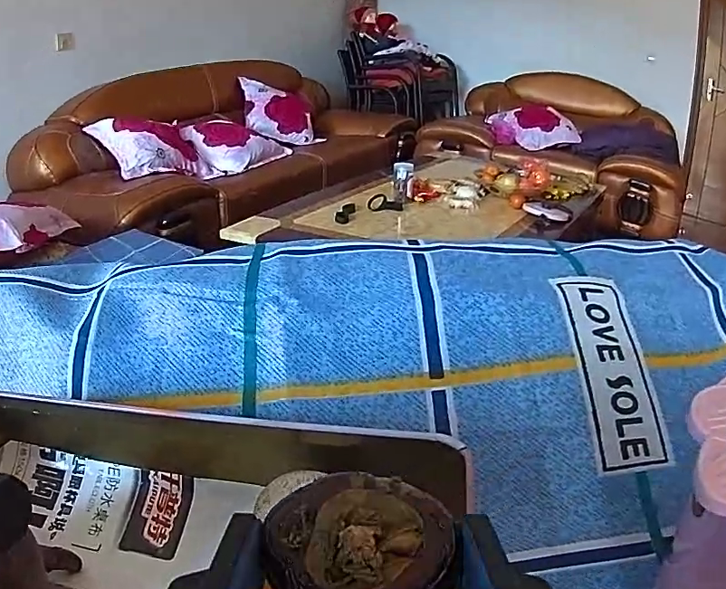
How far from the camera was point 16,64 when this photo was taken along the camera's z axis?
6.638 feet

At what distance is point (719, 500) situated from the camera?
0.323 feet

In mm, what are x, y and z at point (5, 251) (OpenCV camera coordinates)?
(-863, -139, 1156)

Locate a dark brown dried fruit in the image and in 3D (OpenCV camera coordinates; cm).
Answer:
(361,558), at (0.0, 5.0, 9.8)

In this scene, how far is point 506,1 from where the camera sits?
3.55 m

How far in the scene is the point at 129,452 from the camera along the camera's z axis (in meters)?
0.19

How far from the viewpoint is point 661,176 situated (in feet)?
8.61

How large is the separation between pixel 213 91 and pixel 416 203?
165.6cm

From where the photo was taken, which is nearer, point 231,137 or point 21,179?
point 21,179

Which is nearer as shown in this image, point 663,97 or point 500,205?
point 500,205

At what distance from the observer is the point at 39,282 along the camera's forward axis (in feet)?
0.86

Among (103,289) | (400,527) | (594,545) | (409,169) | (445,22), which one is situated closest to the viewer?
(400,527)

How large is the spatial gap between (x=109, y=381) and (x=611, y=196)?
2.91m

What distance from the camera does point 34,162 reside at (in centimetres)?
202.2

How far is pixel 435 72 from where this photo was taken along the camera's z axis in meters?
3.68

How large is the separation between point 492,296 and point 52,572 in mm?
213

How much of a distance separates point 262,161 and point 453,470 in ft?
7.94

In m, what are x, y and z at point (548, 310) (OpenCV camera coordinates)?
(0.082, 0.006, 0.237)
